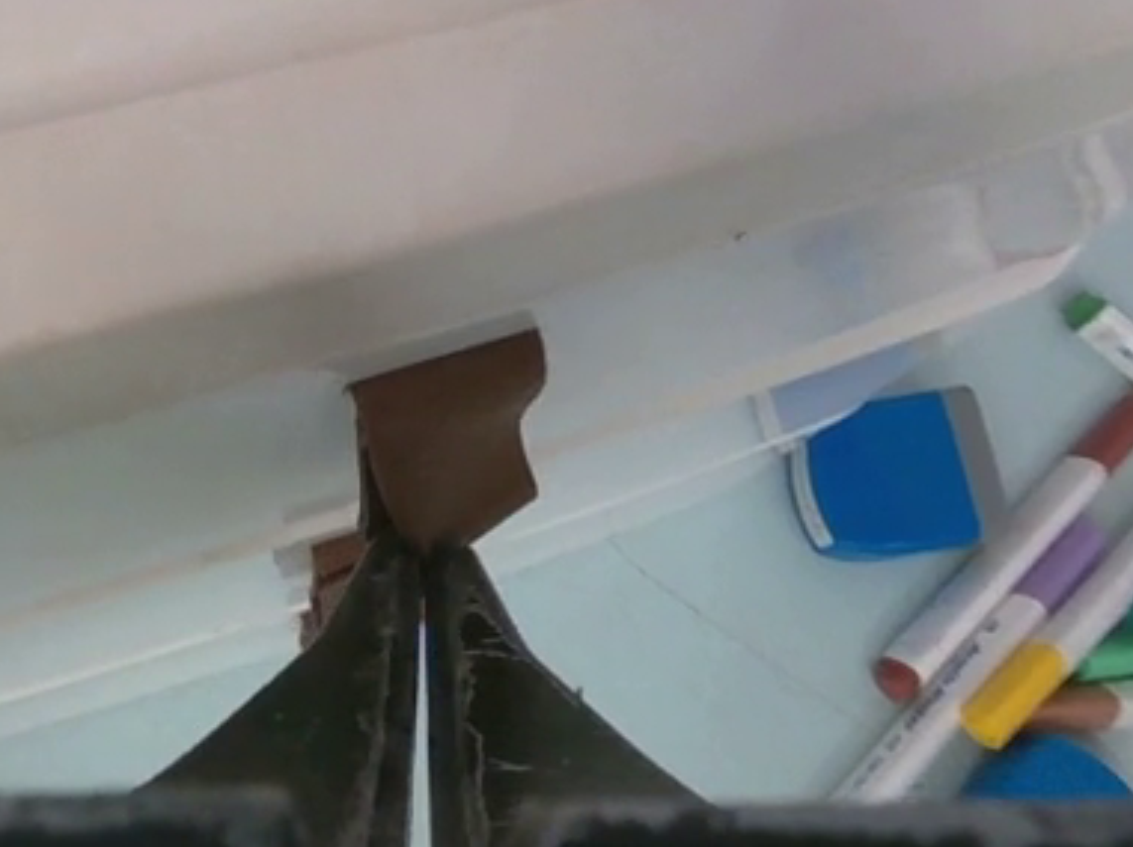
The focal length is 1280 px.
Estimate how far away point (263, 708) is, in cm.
9.5
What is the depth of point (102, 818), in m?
0.035
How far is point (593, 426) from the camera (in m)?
0.194
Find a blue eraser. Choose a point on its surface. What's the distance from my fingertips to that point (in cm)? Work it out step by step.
Where the fingertips would meet: at (430, 577), depth ~ 14.9 cm
Blue eraser: at (887, 471), depth ~ 34.3 cm
Forward = object depth - fingertip depth = 34.3 - 14.9 = 19.4 cm
Right of the fingertips ~ 12.1 cm
Down from the fingertips ~ -0.5 cm
Total distance = sqrt(forward**2 + right**2 + down**2) = sqrt(19.4**2 + 12.1**2 + (-0.5)**2) = 22.9 cm
